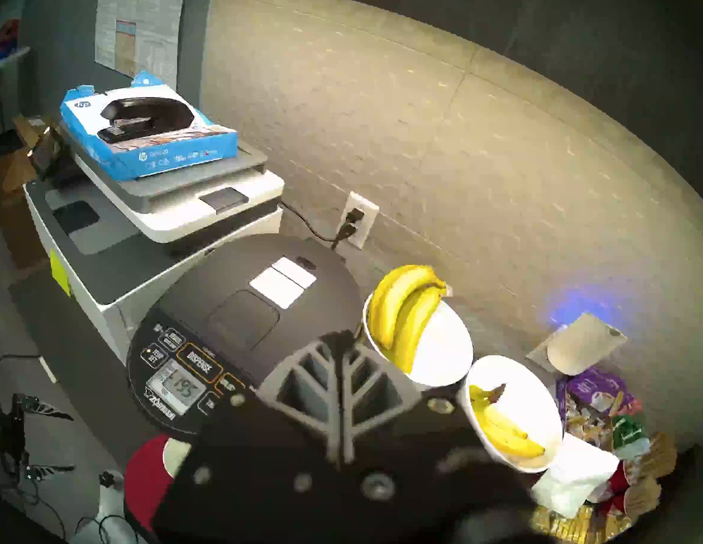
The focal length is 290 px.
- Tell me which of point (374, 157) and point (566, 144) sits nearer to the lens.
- point (566, 144)
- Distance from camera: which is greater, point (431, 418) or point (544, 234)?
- point (544, 234)
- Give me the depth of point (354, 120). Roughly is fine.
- 546 mm
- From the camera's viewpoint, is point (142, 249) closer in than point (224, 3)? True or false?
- true
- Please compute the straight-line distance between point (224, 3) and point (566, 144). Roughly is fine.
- 756 mm
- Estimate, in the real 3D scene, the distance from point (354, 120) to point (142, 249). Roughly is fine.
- 448 mm
